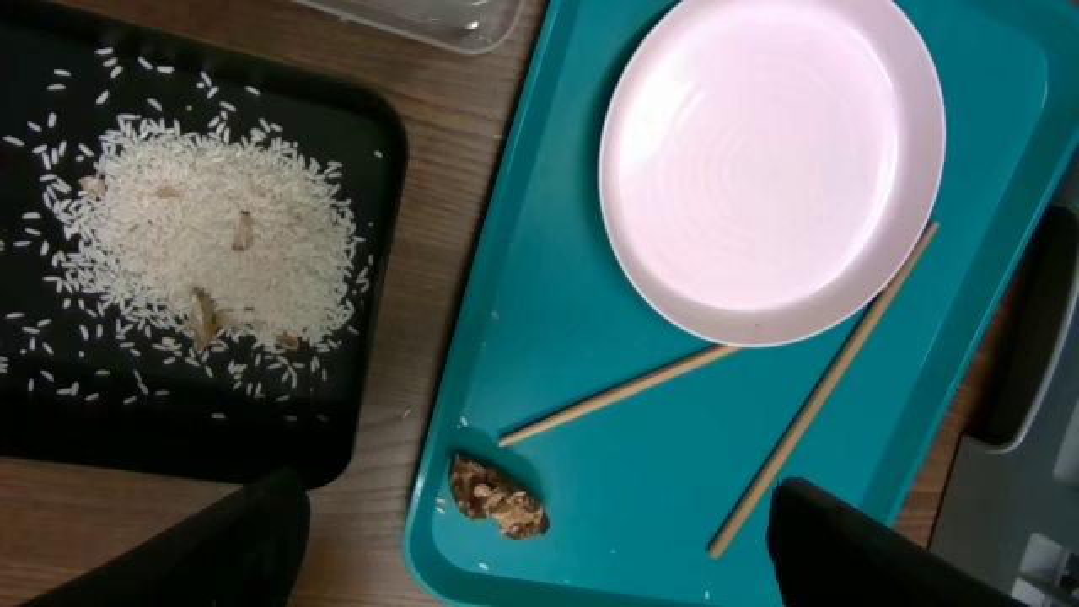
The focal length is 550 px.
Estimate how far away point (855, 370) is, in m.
0.334
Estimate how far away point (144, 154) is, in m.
0.243
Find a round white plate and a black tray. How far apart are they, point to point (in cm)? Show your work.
Round white plate: pixel (773, 149), depth ≈ 28.9 cm
Black tray: pixel (159, 435), depth ≈ 27.6 cm
Offset across the image ≈ 35.0 cm
Depth offset = 28.9 - 27.6 = 1.3 cm
Distance = √(offset across the image² + depth offset²) = √(35.0² + 1.3²) = 35.0 cm
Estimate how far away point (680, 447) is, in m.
0.329
